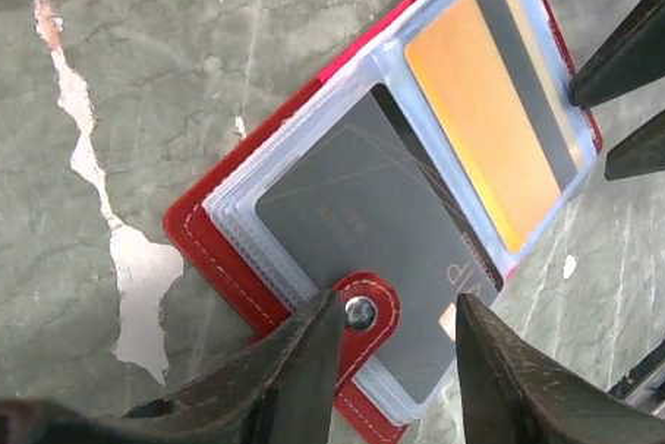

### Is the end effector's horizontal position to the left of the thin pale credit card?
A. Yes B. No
A

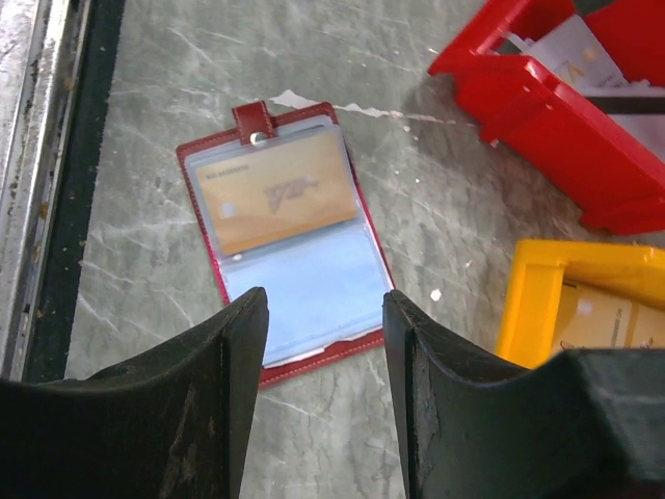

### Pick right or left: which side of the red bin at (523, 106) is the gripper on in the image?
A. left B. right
A

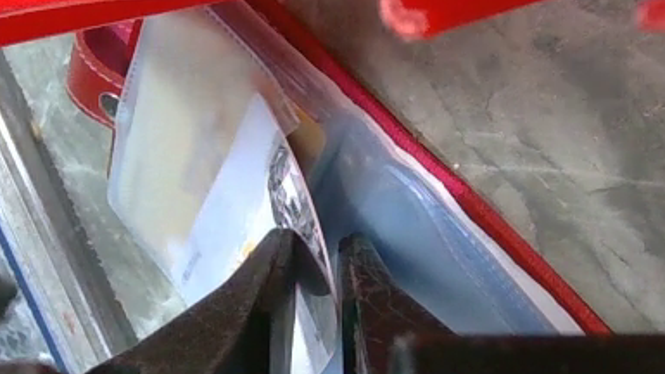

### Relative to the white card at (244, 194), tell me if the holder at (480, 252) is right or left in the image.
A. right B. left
A

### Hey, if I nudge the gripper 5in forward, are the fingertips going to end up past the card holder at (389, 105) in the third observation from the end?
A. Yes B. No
A

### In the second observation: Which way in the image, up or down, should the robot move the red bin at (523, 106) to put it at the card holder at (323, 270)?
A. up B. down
B

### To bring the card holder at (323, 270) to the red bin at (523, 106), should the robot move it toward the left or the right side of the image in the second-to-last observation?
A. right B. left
A

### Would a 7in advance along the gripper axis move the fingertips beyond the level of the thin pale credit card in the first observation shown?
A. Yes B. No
A

